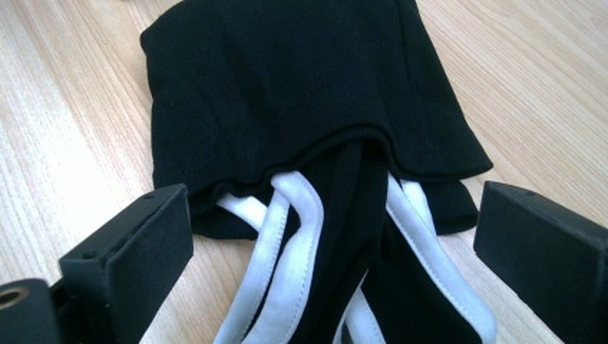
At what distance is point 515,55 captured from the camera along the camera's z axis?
205 mm

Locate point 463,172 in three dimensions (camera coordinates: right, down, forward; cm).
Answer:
(7.3, 0.0, 14.2)

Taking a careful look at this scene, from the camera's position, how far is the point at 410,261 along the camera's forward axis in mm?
124

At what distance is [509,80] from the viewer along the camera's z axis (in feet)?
0.640

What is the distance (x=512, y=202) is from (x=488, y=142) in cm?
11.5

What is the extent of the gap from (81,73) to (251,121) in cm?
10.1

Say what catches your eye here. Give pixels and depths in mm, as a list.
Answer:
- cloth [301,93]: 119 mm
- straps [297,244]: 96 mm

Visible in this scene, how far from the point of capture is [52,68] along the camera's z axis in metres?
0.160

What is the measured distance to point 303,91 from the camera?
0.119m

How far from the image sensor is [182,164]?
0.127 meters

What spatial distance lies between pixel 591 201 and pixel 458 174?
3.44 inches

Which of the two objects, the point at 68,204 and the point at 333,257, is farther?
the point at 68,204

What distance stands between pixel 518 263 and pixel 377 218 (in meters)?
0.042

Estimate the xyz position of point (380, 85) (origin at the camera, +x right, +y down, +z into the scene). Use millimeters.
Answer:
(35, -39, 142)

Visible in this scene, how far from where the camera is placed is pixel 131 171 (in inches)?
5.63

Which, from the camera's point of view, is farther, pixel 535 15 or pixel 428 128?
pixel 535 15

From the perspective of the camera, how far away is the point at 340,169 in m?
0.103

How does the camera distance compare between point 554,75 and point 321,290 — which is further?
point 554,75
